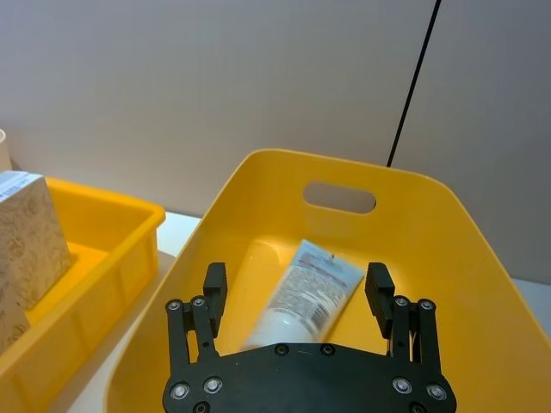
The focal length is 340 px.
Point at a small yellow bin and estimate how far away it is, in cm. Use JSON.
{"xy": [109, 227], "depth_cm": 34.0}
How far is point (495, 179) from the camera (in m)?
0.352
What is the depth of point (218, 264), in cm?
16.6
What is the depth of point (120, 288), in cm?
27.8
